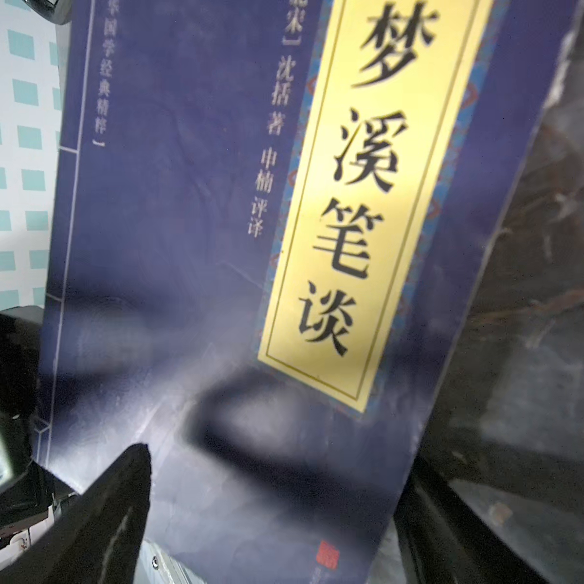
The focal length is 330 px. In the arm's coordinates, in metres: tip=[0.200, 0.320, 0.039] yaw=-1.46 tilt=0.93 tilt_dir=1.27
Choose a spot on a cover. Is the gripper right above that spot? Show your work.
Cover: pixel (190, 253)
Spot straight below the gripper: (272, 469)
Error right in the image ≈ -0.018 m
Error up in the image ≈ 0.058 m
Image right, in the arm's axes = (cos(yaw), sin(yaw)) = (cos(-1.46), sin(-1.46)) = (0.111, -0.994)
Image up, in the arm's axes = (-sin(yaw), cos(yaw)) = (0.994, 0.111)
Move = error right × image right + error up × image up = -0.018 × (0.111, -0.994) + 0.058 × (0.994, 0.111) = (0.056, 0.024) m
New position = tip + move = (0.200, 0.320) + (0.056, 0.024) = (0.256, 0.344) m
Length of the move = √(0.056² + 0.024²) = 0.061 m
Lined up (within 0.02 m)? 0.061 ≥ 0.02, so no
